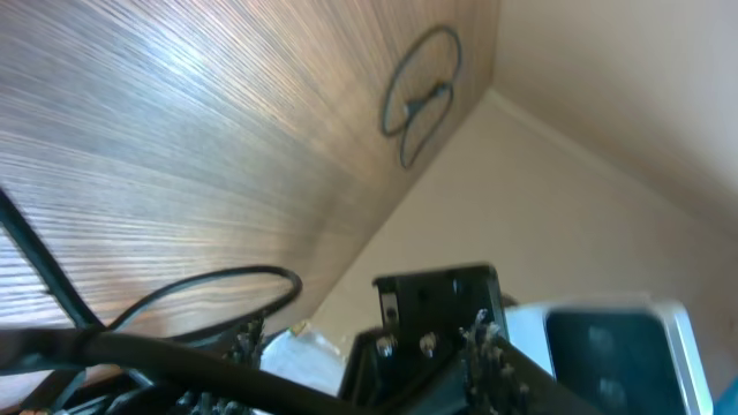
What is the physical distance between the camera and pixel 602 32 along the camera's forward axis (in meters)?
0.546

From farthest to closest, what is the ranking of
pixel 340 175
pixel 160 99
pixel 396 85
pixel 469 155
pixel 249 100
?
pixel 469 155, pixel 340 175, pixel 396 85, pixel 249 100, pixel 160 99

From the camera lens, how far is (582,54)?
61.3 centimetres

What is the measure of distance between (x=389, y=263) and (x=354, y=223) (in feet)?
0.769

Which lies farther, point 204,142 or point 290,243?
point 290,243

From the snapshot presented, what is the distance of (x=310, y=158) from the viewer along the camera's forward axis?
0.461 m

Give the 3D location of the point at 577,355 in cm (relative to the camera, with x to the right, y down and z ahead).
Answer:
(7.9, 5.6, 14.2)

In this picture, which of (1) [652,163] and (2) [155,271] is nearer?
(2) [155,271]

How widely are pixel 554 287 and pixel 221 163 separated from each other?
80.0cm

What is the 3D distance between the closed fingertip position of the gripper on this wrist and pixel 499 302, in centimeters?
8.7

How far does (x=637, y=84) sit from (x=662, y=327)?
2.044 feet

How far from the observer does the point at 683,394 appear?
0.383ft

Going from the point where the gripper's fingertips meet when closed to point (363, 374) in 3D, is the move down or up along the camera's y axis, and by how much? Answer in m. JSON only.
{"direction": "down", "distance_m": 0.030}

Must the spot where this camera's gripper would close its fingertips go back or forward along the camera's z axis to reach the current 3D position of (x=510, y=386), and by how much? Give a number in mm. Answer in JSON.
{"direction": "back", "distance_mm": 26}

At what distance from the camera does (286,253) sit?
0.591 metres

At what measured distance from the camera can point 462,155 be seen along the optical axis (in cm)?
94.7

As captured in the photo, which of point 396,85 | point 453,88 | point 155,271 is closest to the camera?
point 155,271

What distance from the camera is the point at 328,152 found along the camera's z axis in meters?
0.487

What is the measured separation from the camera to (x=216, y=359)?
0.229ft

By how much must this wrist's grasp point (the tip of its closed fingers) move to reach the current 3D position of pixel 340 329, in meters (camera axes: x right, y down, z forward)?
(-0.076, 0.278, 0.872)

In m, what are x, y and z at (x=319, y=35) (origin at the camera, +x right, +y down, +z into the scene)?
(-0.045, -0.156, 0.335)

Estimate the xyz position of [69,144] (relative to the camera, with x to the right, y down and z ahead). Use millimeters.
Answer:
(-181, -39, 223)

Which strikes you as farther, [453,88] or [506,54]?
[506,54]

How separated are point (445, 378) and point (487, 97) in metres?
0.922

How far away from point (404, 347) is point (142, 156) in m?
0.230

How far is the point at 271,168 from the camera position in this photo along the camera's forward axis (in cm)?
41.0

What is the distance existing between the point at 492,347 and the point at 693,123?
0.721 m
